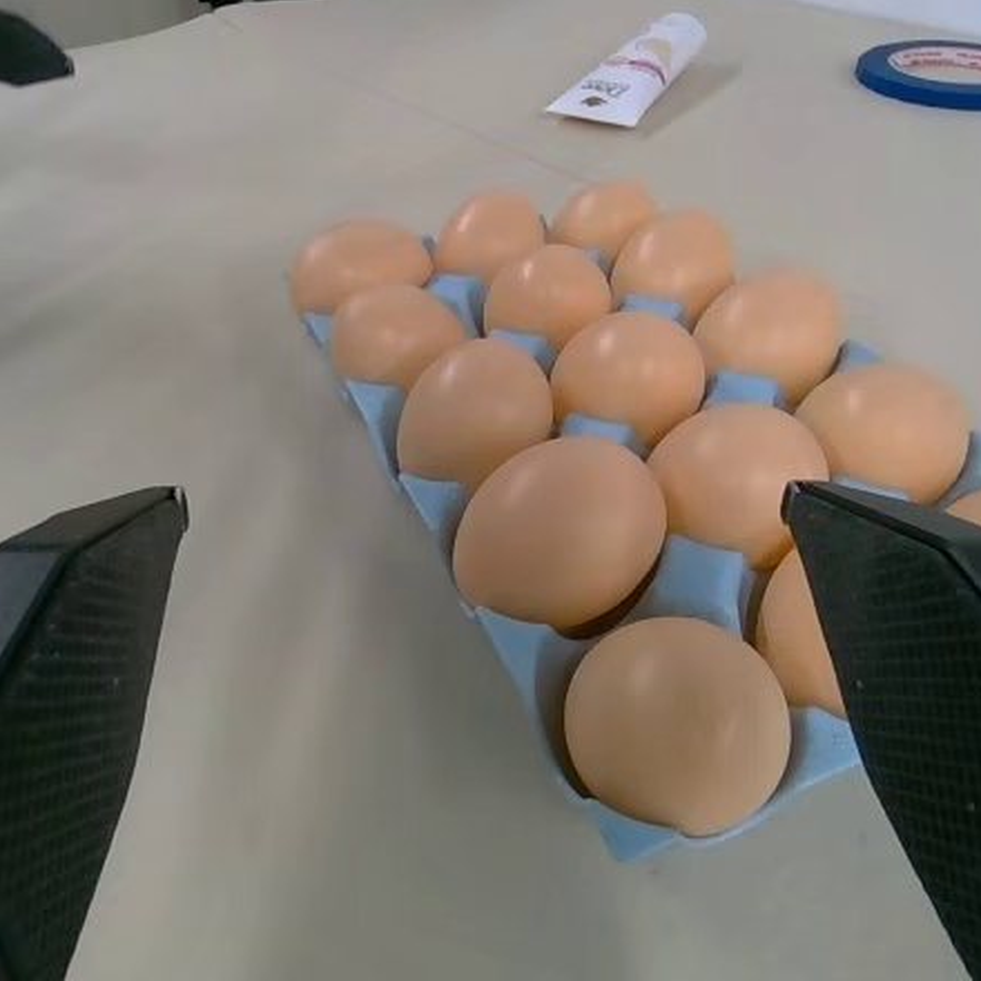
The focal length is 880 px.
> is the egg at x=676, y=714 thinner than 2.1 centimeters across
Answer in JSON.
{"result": false}
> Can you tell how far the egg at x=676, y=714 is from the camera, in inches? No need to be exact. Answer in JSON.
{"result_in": 6}
